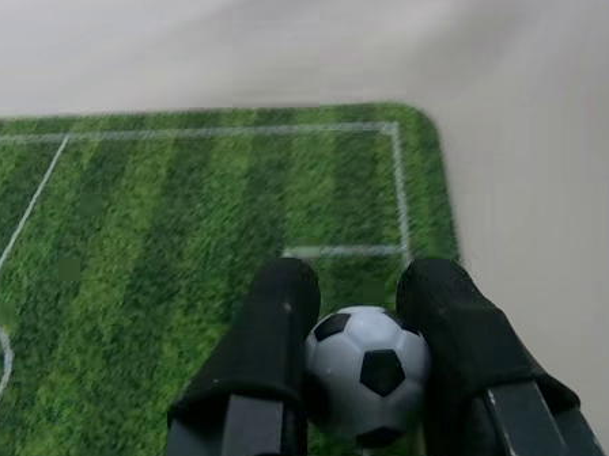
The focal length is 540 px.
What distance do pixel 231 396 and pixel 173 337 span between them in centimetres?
7.0

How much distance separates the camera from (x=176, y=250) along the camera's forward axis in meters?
0.147

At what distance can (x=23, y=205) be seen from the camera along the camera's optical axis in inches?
6.79

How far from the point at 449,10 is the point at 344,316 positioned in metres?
0.177

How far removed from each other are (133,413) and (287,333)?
0.062 m

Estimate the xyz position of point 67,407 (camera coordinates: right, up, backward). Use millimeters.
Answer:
(-53, -40, -118)

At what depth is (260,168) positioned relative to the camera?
16.6 centimetres

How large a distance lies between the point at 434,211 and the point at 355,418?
7.9cm

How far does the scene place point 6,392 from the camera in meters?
0.124

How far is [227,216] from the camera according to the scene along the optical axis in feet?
0.505

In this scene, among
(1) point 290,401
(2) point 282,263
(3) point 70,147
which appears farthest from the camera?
(3) point 70,147

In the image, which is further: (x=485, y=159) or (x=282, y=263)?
(x=485, y=159)

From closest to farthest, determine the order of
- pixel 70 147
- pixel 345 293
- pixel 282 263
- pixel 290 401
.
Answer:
pixel 290 401 → pixel 282 263 → pixel 345 293 → pixel 70 147

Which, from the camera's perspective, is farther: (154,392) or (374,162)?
(374,162)

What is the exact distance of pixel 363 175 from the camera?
157 millimetres

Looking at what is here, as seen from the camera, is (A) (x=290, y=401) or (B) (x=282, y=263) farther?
(B) (x=282, y=263)

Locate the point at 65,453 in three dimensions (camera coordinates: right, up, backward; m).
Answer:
(-0.050, -0.048, -0.111)

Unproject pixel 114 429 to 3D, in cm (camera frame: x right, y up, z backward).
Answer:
(-4.1, -4.3, -11.3)

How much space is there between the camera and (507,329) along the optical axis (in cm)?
7.1

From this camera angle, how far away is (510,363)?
0.064m

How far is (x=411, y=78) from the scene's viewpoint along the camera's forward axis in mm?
189

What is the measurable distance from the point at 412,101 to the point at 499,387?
133mm

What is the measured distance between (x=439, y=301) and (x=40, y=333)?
10.4 cm
